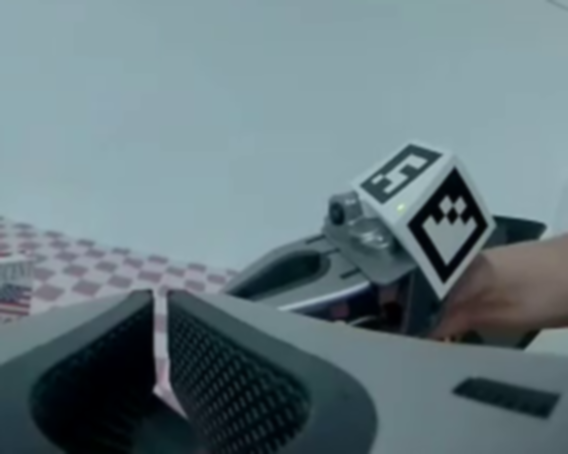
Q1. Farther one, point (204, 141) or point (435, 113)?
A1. point (435, 113)

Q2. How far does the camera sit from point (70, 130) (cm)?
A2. 99.5 centimeters

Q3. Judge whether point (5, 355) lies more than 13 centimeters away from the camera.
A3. no

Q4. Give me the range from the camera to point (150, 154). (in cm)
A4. 108.1 centimeters

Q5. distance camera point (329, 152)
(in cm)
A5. 121.9 centimeters

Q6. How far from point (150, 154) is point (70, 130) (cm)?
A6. 33.5 centimeters

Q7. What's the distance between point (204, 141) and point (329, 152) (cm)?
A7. 45.9 centimeters

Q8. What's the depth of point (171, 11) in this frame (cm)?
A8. 97.9 centimeters

